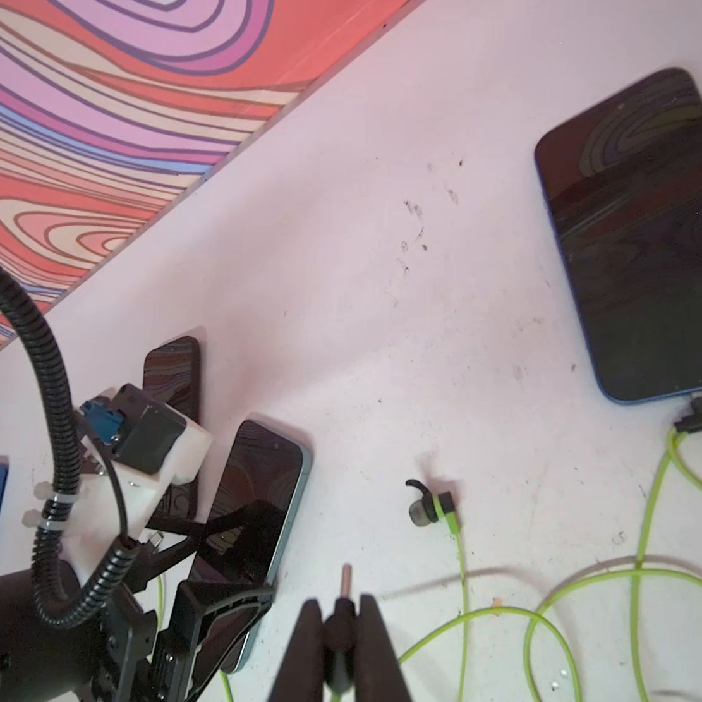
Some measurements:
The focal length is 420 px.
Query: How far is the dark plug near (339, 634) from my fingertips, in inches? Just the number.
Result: 0.6
